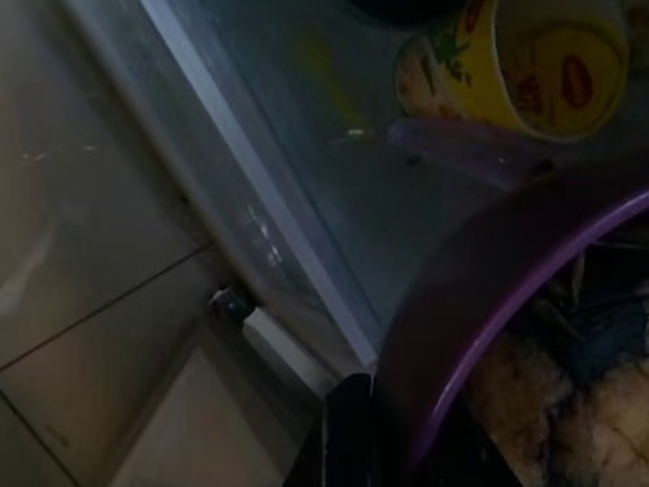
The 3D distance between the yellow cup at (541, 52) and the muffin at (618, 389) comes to 25.3cm.
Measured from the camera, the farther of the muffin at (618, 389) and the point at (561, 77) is the point at (561, 77).
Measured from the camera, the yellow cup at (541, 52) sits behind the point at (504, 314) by 25.3cm.
